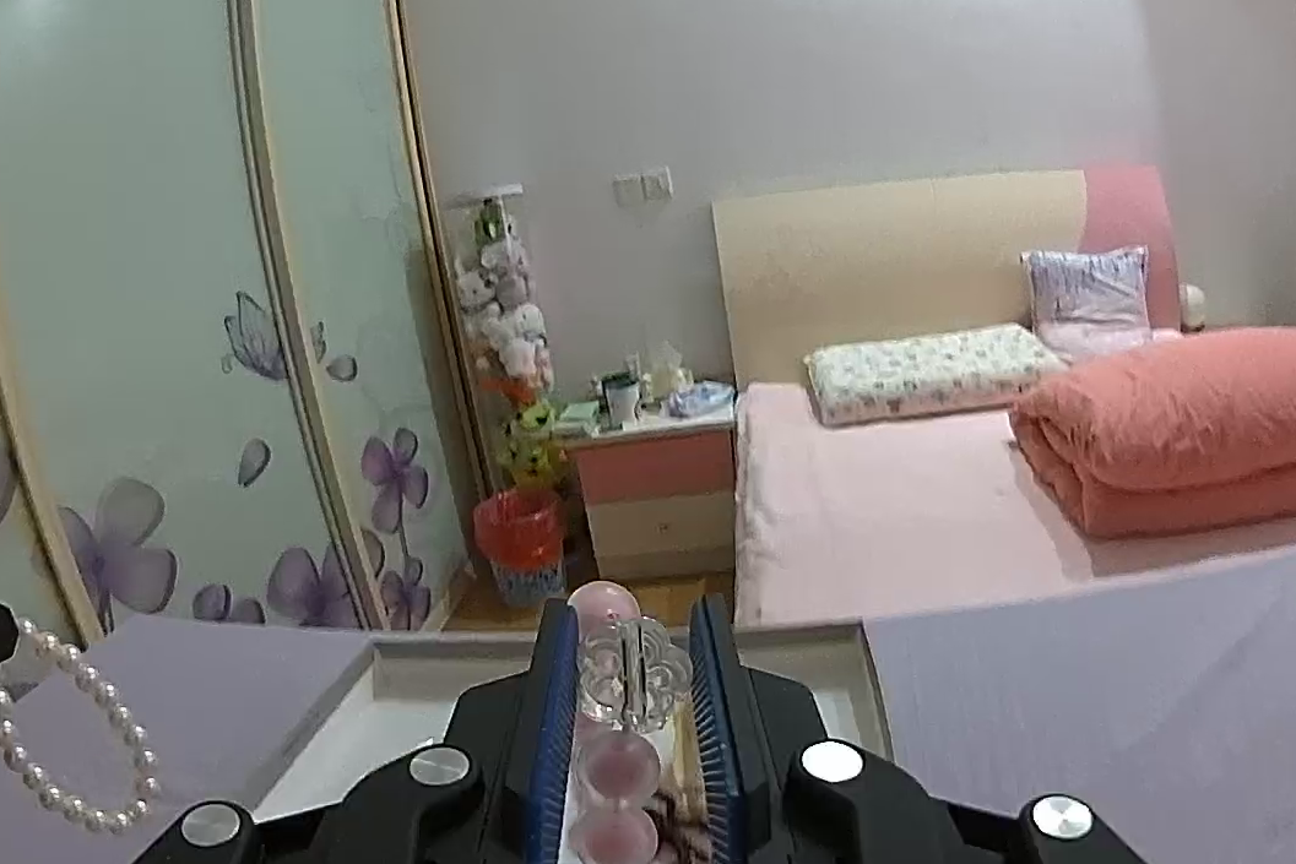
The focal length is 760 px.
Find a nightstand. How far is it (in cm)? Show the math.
Pixel: (660, 477)
Edge pixels: (646, 414), (664, 575)
Apparent size = √((664 - 646)² + (575 - 414)²) = 162 px
Actual size ≈ 47.1 cm
Depth = focal length × actual size / apparent size = 760 × 47.1 / 162 = 221.0 cm
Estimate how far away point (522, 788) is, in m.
0.077
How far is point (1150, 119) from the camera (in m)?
1.899
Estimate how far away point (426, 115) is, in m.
2.261
